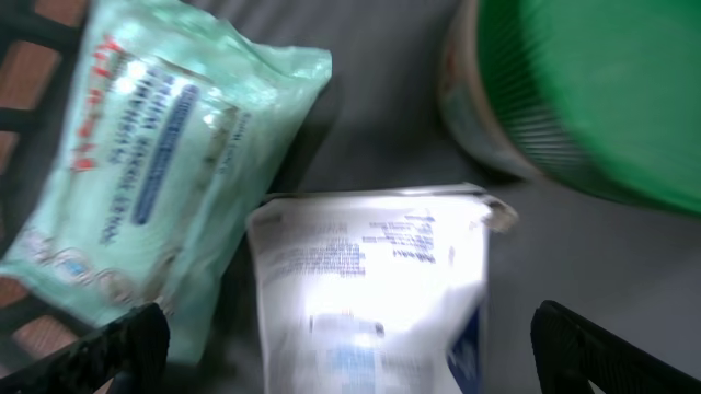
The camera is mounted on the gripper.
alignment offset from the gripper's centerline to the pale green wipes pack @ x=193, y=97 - Left by 4.7 cm, up by 5.2 cm
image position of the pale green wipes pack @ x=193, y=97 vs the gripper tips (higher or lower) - Higher
